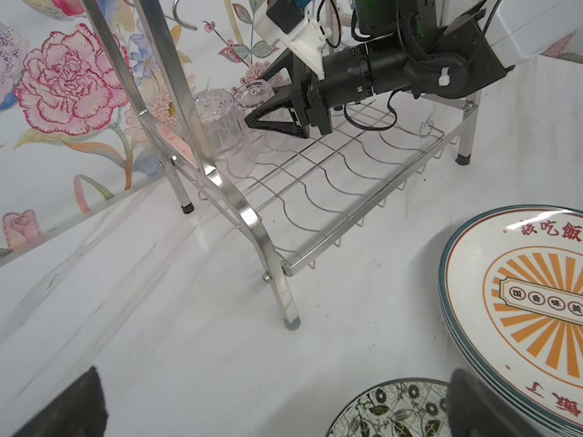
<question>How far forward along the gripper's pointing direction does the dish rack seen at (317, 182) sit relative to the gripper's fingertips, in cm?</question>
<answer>approximately 38.3 centimetres</answer>
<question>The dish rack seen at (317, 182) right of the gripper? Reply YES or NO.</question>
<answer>YES</answer>
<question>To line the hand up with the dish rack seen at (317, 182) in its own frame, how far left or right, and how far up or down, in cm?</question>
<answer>6.4 centimetres to the right; 12.1 centimetres down</answer>
